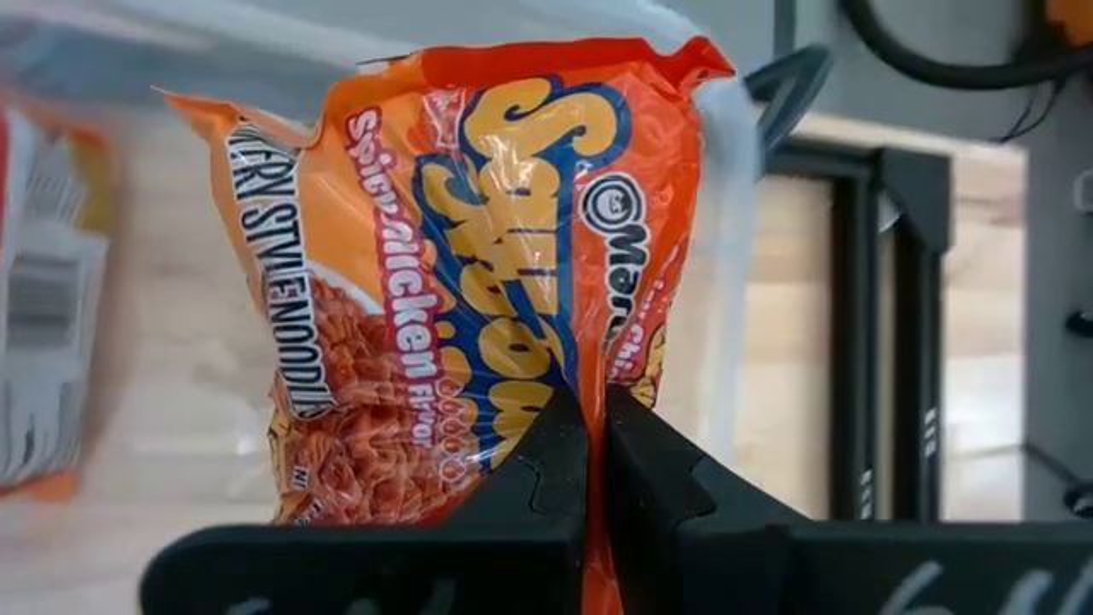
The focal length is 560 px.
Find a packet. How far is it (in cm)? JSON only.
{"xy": [461, 228], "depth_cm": 10.8}
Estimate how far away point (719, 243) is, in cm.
31.6
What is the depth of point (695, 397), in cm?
31.2
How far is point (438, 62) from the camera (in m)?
0.113
